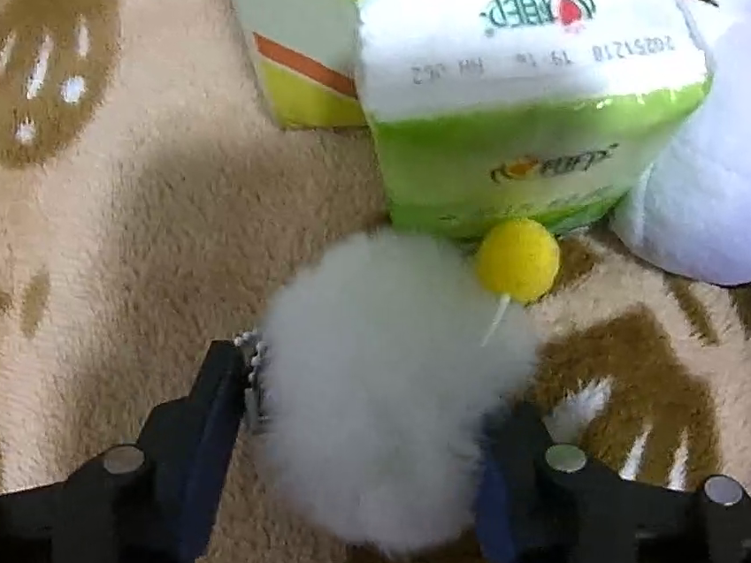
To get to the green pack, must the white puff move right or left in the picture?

right

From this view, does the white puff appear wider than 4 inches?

no

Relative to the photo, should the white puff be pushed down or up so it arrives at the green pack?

up

